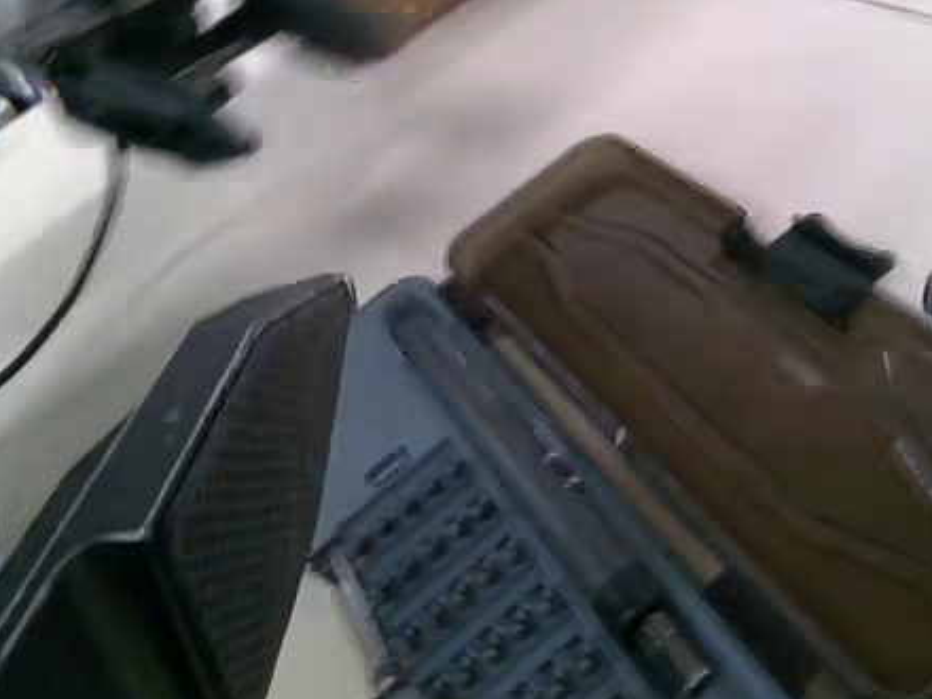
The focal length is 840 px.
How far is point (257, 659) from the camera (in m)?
0.07
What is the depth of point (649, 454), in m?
0.23
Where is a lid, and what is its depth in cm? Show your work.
Location: (784, 403)
Opposite edges: (669, 499), (879, 299)
Apparent span = sqrt((879 - 669)^2 + (499 - 299)^2) = 290 px
Real span ≈ 7.9 cm
Depth = focal length * real span / apparent span = 840 * 7.9 / 290 = 22.9 cm
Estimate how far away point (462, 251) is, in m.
0.30
